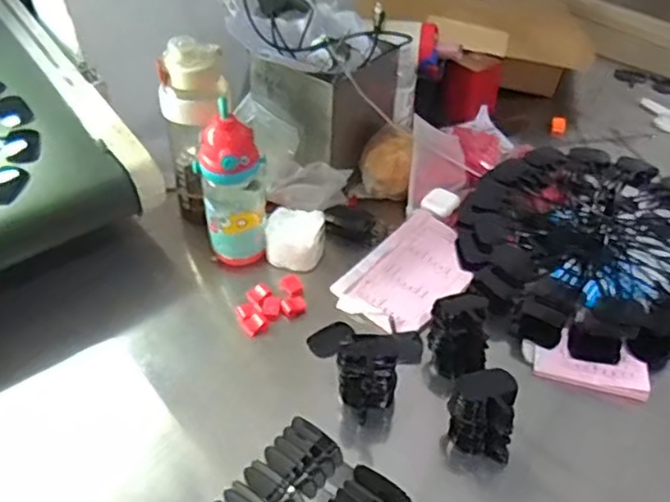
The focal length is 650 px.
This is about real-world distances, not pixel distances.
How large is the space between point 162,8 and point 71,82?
0.679 ft

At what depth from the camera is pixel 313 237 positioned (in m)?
0.85

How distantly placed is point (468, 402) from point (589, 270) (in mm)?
310

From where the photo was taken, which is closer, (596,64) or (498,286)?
(498,286)

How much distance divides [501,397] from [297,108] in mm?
479

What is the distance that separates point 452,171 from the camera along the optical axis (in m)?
0.95

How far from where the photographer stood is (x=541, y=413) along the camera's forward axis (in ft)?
4.90

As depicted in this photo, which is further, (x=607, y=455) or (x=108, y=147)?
(x=607, y=455)

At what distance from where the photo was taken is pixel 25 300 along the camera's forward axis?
30.99 inches

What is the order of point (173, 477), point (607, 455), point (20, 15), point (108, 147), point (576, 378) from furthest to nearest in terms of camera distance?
point (607, 455), point (20, 15), point (108, 147), point (576, 378), point (173, 477)

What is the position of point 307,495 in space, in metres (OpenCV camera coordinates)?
(-0.024, 0.211, 0.562)

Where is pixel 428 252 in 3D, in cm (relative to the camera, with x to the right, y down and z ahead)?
(12.2, 0.2, 85.6)

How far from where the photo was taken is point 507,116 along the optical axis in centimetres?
115.4

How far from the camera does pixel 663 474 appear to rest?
141.4cm

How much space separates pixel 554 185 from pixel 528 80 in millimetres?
305

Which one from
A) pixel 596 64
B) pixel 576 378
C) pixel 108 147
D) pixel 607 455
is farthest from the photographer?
pixel 607 455

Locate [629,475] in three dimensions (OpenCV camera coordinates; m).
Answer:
(0.647, 0.494, 1.437)

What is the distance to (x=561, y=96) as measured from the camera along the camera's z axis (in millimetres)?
1158

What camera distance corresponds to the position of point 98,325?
833 millimetres

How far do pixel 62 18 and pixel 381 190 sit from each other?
53.1cm

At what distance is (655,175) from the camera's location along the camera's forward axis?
0.95 metres

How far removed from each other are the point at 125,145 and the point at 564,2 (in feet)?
3.18

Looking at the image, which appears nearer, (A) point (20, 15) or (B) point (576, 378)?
(B) point (576, 378)
